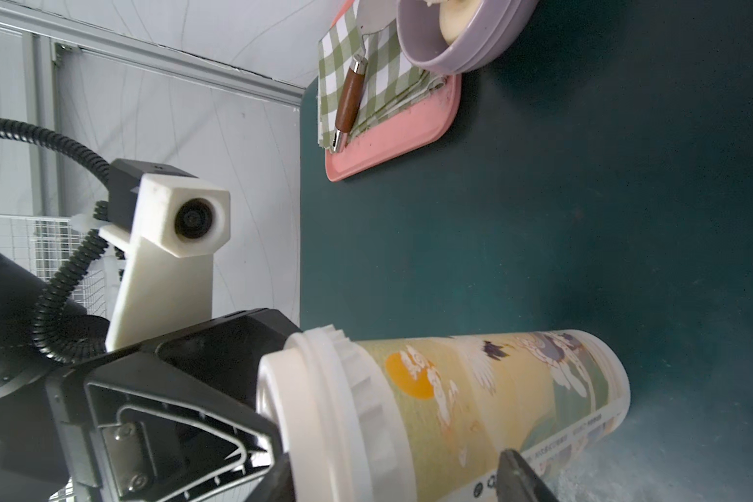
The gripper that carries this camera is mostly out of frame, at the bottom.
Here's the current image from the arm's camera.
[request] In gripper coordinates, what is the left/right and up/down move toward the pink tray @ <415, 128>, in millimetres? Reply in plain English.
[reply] In the gripper's own frame, pointing the fingers straight at the pink tray @ <415, 128> calls for a shift of 26 mm right and 74 mm up.
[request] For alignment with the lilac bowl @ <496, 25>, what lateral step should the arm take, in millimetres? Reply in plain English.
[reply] The TCP must translate sideways to align with the lilac bowl @ <496, 25>, by 69 mm right.
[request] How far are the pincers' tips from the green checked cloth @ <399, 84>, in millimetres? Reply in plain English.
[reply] Straight-line range from the fingertips to the green checked cloth @ <399, 84>: 363 mm.
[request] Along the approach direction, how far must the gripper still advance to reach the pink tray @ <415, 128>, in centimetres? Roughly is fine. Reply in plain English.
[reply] The forward offset of the pink tray @ <415, 128> from the gripper's fingertips along the gripper's pointing direction is 31 cm.
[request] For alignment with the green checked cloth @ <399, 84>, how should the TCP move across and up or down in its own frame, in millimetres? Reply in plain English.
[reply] To center the green checked cloth @ <399, 84> on the tool axis, the gripper moves 9 mm right and 114 mm up.
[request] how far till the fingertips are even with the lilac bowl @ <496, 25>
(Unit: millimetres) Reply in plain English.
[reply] The fingertips would draw even with the lilac bowl @ <496, 25> after a forward move of 201 mm.
